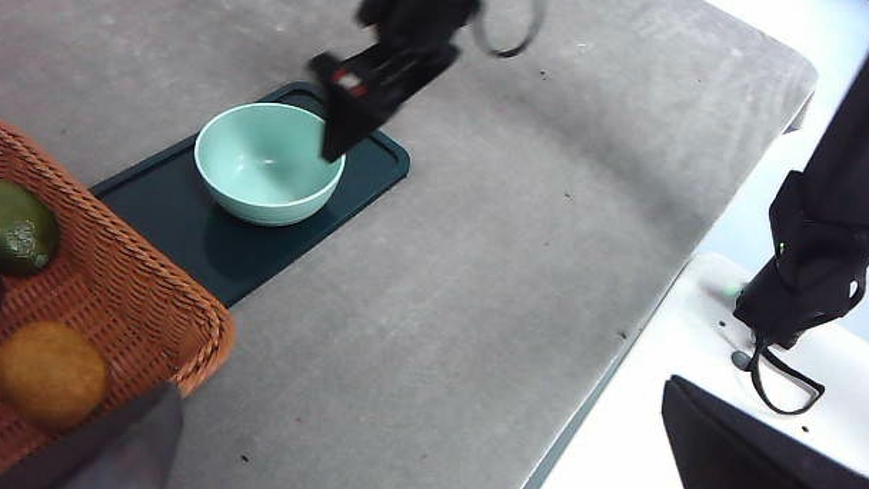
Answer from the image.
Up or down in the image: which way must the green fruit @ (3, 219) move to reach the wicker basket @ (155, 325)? down
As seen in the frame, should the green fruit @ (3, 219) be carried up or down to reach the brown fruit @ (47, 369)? down
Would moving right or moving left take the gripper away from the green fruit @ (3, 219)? right
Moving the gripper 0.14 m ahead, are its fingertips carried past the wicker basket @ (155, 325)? no
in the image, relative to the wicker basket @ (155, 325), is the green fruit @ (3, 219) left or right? left
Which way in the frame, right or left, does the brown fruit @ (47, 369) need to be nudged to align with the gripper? right
